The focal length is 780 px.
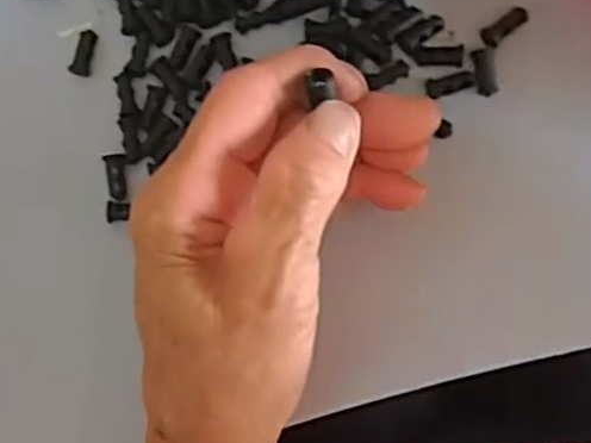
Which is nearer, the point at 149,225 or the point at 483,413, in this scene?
the point at 149,225

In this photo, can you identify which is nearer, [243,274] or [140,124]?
[243,274]

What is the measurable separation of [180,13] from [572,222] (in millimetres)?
178

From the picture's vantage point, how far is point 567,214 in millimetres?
328

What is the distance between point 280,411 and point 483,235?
15.4cm

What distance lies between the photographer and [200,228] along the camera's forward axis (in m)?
0.216

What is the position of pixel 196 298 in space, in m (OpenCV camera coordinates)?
(-0.027, 0.021, 0.209)

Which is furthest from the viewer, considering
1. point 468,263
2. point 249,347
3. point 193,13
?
point 468,263

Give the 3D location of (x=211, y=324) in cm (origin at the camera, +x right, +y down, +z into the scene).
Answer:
(-2.3, 2.8, 20.7)

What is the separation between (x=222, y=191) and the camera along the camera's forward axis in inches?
8.69

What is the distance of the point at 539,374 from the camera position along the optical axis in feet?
1.354

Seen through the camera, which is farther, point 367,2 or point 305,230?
point 367,2

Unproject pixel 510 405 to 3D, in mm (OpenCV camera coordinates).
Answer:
(112, 96, 414)

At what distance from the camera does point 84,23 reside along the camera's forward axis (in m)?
0.285

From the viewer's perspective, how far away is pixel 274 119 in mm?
231

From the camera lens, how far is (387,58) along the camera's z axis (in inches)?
11.07

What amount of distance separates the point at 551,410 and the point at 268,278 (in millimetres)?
264

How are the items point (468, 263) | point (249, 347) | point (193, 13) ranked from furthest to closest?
point (468, 263), point (193, 13), point (249, 347)

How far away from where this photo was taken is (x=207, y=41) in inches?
11.16

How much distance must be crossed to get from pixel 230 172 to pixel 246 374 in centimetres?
5.8

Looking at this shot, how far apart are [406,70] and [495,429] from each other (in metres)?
0.220

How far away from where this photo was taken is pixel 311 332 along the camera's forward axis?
0.216 m
